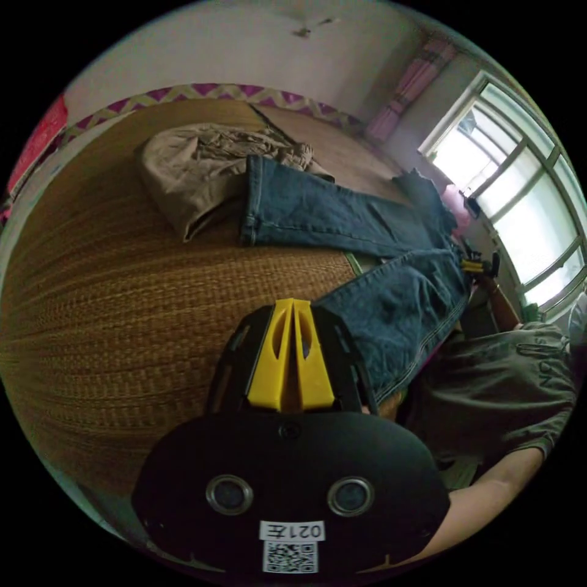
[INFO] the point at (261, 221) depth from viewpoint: 251 millimeters
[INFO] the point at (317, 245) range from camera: 309 millimeters
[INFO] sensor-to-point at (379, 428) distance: 45 millimeters
